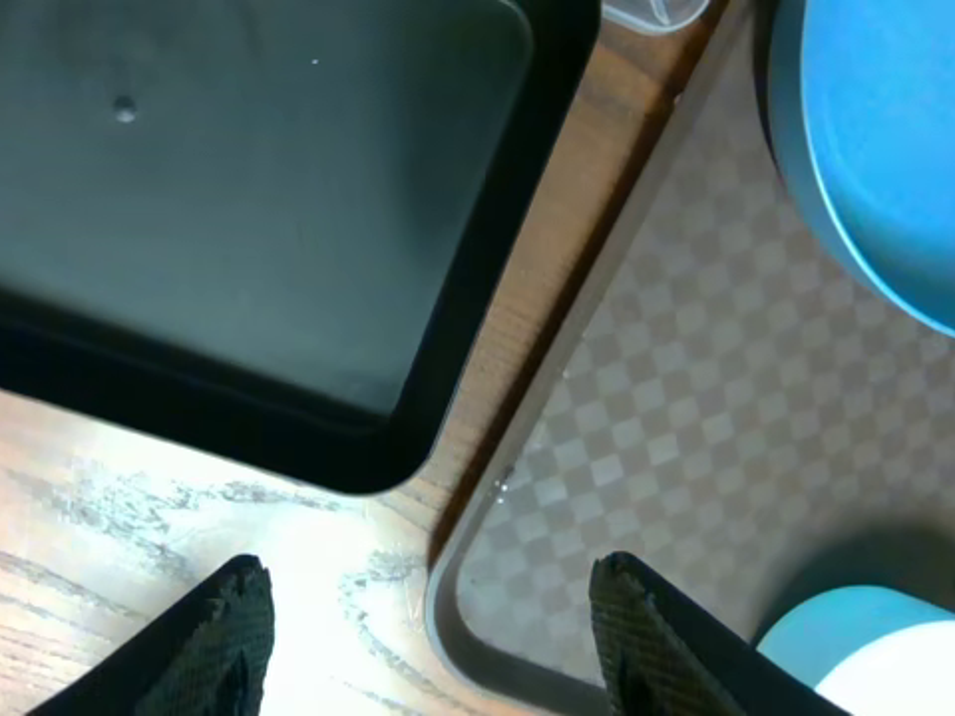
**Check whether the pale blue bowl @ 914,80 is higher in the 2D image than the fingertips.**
yes

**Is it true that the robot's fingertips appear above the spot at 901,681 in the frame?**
yes

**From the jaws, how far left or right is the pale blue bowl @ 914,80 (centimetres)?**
right 18.8 cm

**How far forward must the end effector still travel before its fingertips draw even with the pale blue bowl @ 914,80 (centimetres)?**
19.8 cm

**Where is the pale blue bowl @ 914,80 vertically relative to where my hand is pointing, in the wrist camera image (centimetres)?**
up 6.0 cm

